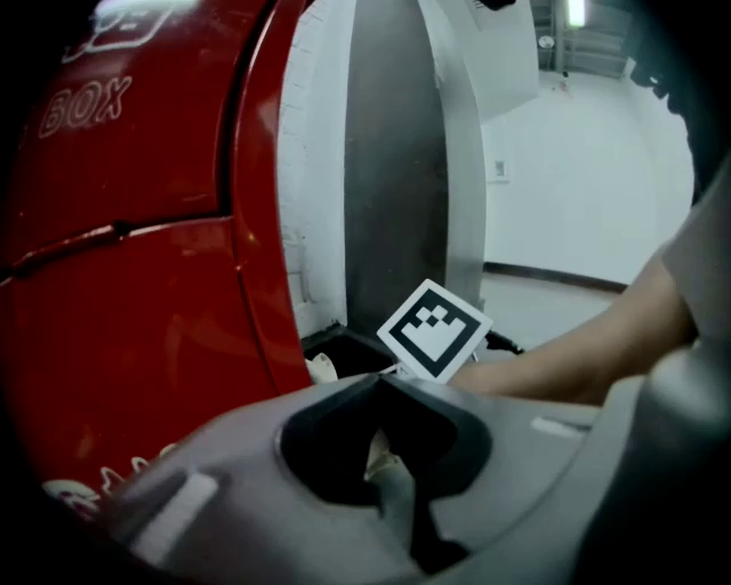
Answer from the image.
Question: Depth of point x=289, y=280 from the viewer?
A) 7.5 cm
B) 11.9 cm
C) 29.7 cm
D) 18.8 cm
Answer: C

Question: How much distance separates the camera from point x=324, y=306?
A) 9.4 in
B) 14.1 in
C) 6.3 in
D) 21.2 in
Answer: B

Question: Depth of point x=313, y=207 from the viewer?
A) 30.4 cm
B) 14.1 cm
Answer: A

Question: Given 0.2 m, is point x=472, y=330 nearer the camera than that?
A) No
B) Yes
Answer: B

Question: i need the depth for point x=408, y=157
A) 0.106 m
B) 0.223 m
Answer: B

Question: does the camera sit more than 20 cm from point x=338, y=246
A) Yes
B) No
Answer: A

